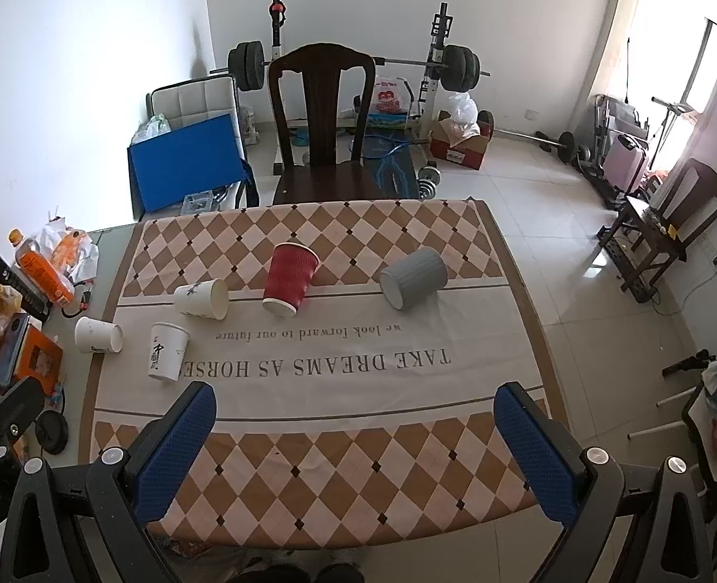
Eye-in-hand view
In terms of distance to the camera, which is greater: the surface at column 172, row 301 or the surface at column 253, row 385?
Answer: the surface at column 172, row 301
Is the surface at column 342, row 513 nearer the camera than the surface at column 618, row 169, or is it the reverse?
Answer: the surface at column 342, row 513
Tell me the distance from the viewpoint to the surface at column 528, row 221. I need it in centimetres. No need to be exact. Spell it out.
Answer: one hundred eighty-six centimetres
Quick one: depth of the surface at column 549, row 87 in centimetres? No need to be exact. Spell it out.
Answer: two hundred six centimetres
